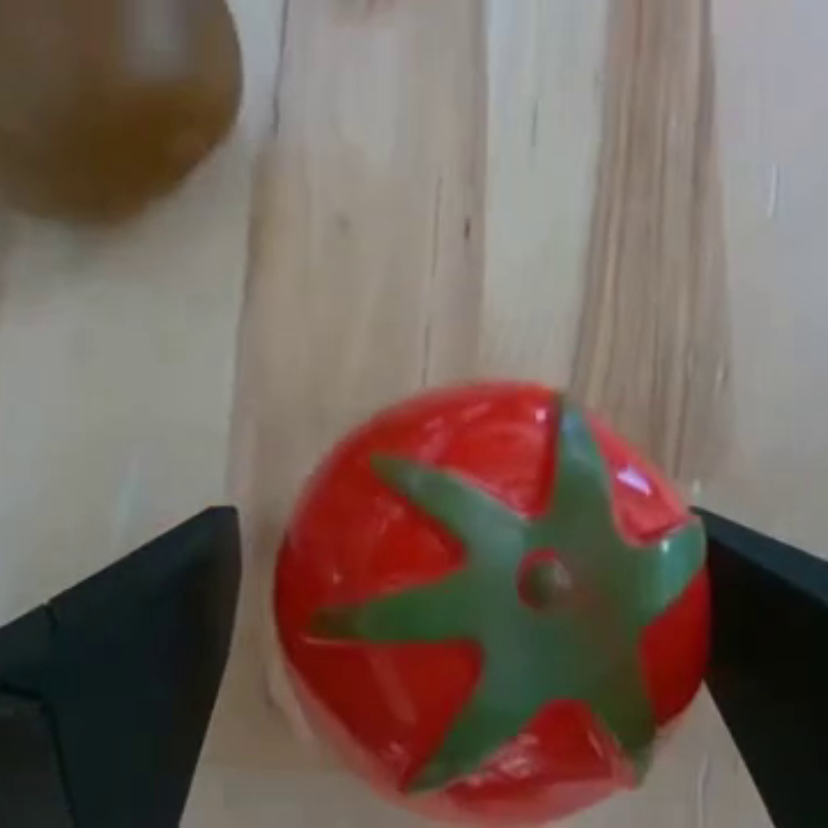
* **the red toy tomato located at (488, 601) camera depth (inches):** 3.2
